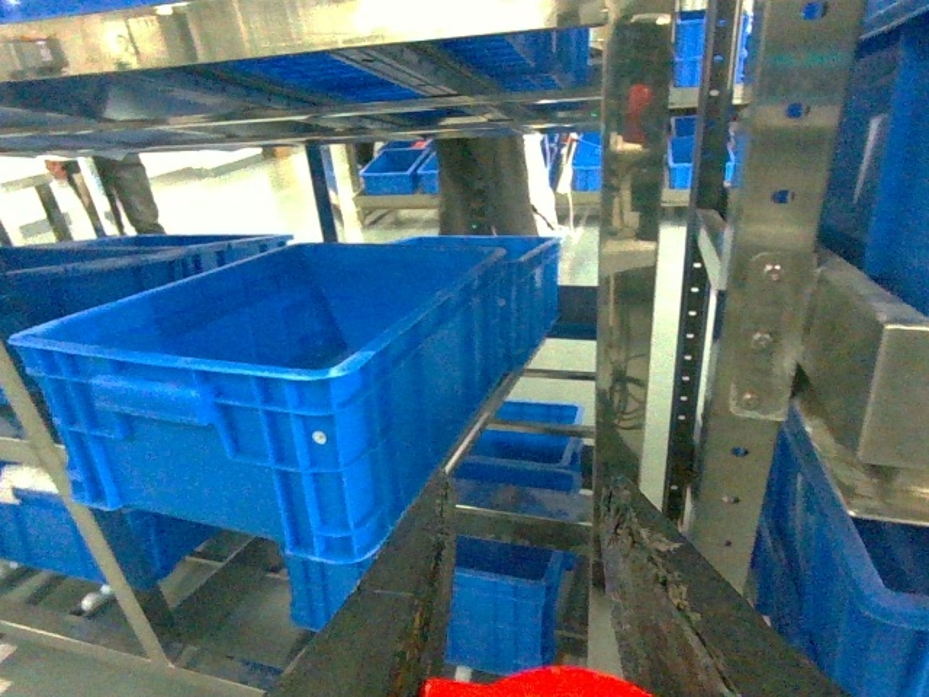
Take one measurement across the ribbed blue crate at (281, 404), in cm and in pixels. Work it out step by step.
Actual span ≈ 43.0 cm
Edges: (48, 404), (479, 404)
Apparent span = 479 - 48 = 431 px
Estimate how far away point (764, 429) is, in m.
0.449
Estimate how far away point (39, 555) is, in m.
1.049
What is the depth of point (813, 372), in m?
0.388
